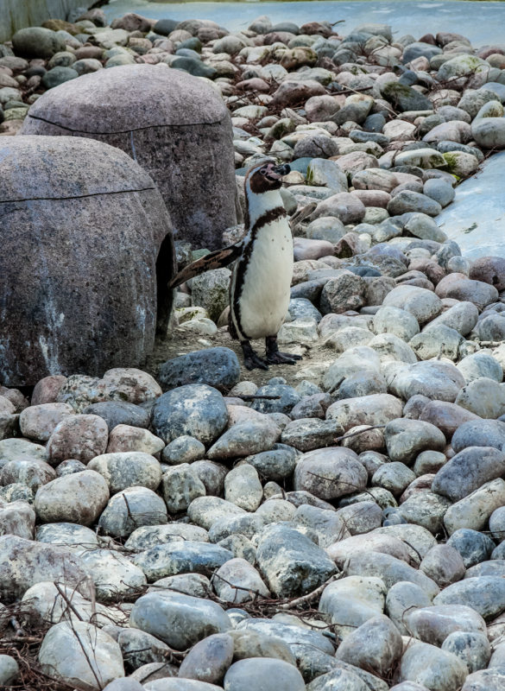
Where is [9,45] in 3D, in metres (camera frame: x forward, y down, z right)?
(22.70, -4.43, -3.60)

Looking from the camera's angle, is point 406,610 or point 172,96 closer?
point 406,610

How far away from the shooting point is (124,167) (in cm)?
762

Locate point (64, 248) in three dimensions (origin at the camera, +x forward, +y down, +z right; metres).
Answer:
(6.95, -0.44, -0.85)

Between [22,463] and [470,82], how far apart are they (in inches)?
510

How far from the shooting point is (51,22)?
2412 centimetres

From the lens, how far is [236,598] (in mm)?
4129

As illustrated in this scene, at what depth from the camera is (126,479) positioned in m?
5.50

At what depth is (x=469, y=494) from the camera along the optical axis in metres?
5.22

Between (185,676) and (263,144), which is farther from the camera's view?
(263,144)

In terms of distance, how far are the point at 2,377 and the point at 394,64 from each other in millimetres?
13672

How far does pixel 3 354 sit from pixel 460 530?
290 centimetres

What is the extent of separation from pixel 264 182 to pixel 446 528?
121 inches

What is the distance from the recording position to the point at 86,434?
19.3 feet

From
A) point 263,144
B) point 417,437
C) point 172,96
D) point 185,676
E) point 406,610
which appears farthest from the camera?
point 263,144

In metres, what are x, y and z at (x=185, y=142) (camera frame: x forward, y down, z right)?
(10.51, -1.38, -0.46)

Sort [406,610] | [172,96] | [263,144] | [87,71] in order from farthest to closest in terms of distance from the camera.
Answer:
1. [87,71]
2. [263,144]
3. [172,96]
4. [406,610]

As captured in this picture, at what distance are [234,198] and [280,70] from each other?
360 inches

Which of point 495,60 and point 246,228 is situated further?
point 495,60

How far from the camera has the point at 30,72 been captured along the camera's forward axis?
20.6m

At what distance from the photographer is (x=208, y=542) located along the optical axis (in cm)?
475

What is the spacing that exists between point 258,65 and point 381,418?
15.3 metres

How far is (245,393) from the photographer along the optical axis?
738 centimetres
